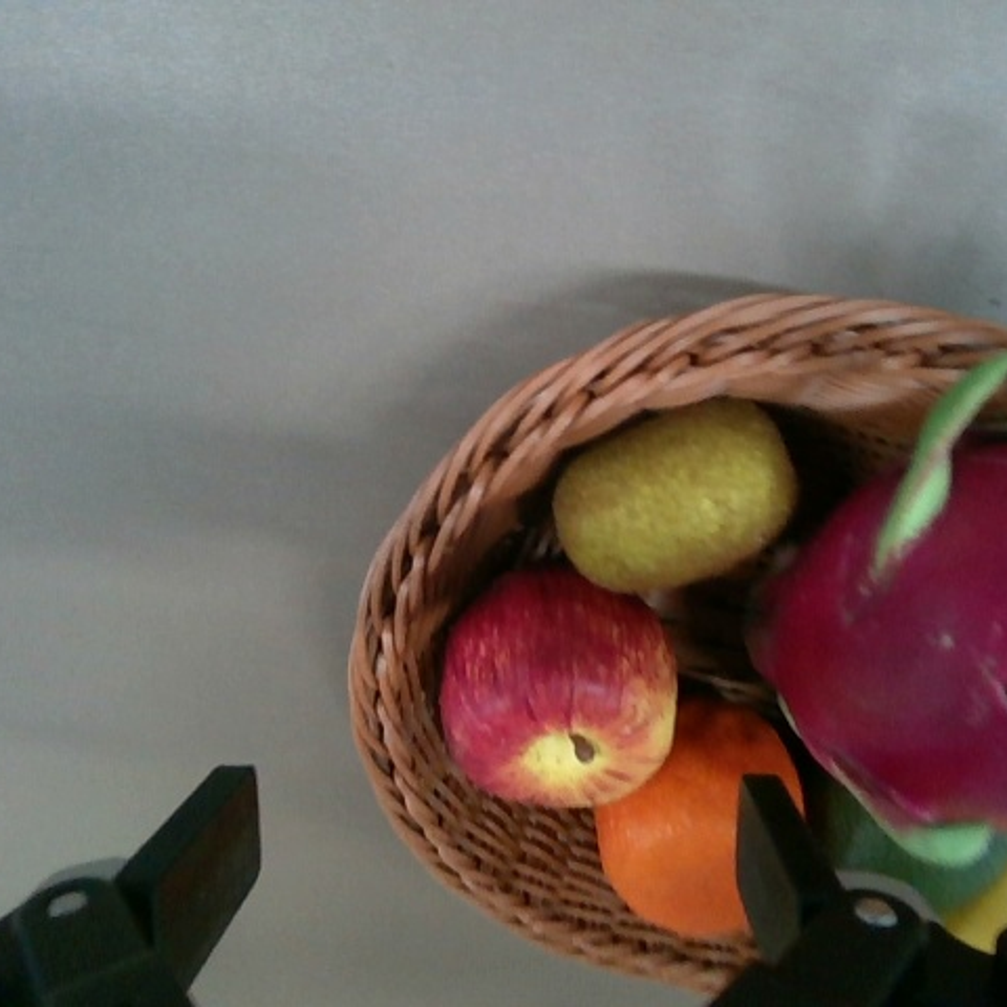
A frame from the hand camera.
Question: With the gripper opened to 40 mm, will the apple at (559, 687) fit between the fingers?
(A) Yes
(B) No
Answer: (B) No

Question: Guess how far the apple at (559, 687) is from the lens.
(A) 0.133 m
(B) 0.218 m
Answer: (B) 0.218 m

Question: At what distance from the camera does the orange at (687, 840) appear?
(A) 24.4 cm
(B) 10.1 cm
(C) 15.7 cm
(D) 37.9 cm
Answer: (A) 24.4 cm

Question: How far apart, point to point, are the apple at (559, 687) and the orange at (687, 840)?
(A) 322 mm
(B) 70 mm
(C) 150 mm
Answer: (B) 70 mm

